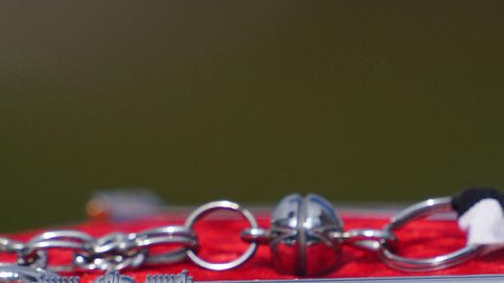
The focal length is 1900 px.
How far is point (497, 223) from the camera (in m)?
0.699
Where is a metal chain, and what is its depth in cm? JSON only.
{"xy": [187, 245], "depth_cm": 72.2}
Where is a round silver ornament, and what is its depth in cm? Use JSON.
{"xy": [305, 235], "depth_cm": 68.7}
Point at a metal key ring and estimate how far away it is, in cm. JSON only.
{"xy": [430, 261], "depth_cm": 69.3}
